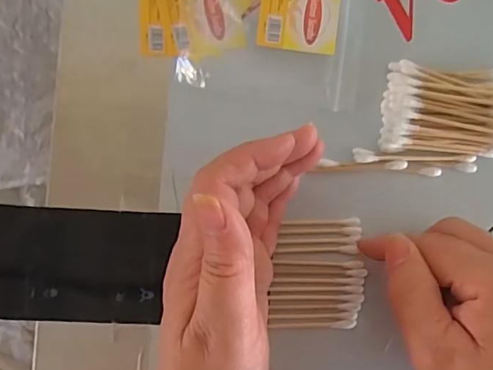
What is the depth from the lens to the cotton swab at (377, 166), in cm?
28.7
